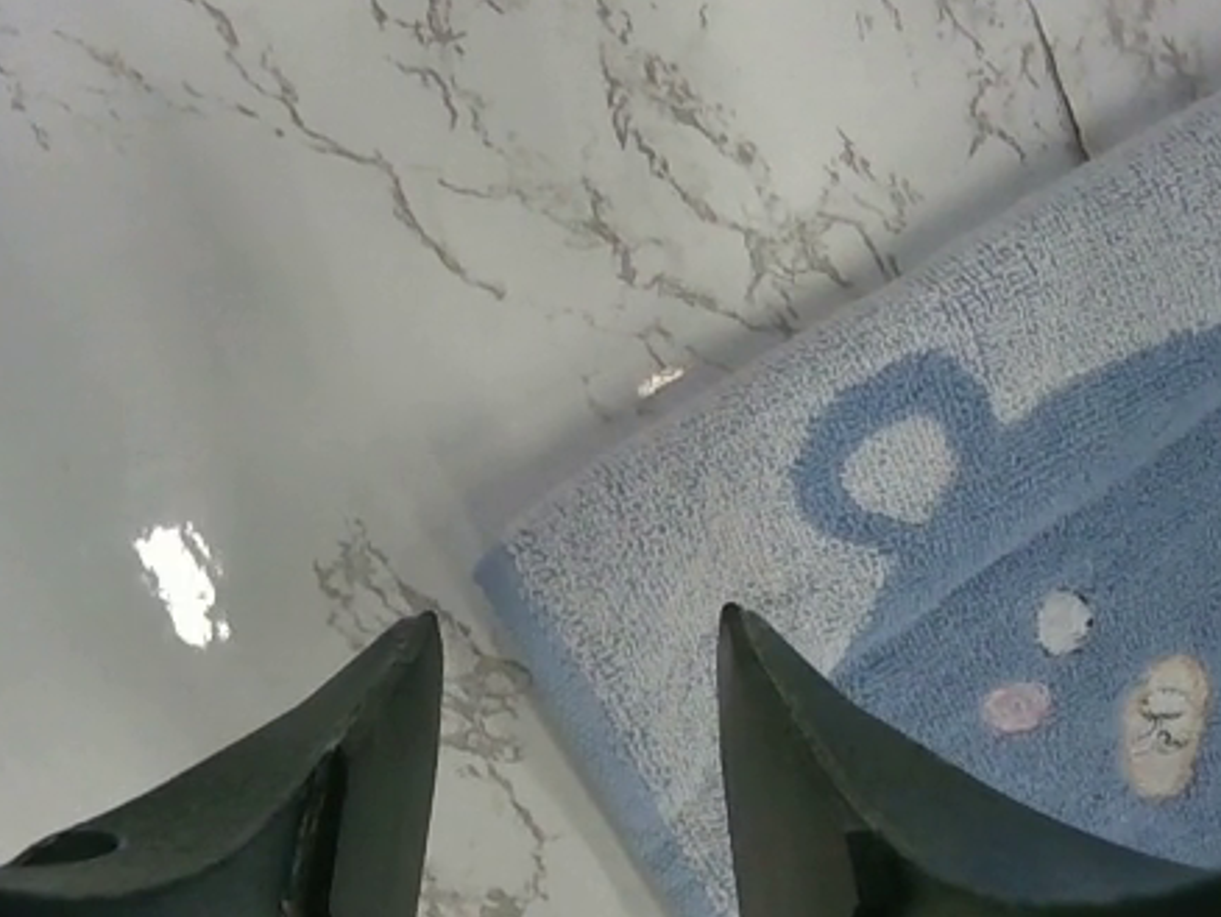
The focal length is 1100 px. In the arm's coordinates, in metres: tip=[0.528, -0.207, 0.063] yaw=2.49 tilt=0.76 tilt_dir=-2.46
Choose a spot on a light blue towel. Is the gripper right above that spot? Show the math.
Light blue towel: pixel (1102, 500)
Spot straight below the gripper: (532, 586)
Error right in the picture: about 0.118 m
Error up in the picture: about 0.009 m
Picture right, in the arm's axes = (cos(yaw), sin(yaw)) = (cos(2.49), sin(2.49)) = (-0.795, 0.606)
Picture up, in the arm's axes = (-sin(yaw), cos(yaw)) = (-0.606, -0.795)
Move = error right * picture right + error up * picture up = 0.118 * (-0.795, 0.606) + 0.009 * (-0.606, -0.795) = (-0.099, 0.064) m
New position = tip + move = (0.528, -0.207) + (-0.099, 0.064) = (0.429, -0.143) m
Length of the move = sqrt((-0.099)^2 + 0.064^2) = 0.118 m
Lined up (within 0.02 m)? 0.118 >= 0.02, so no
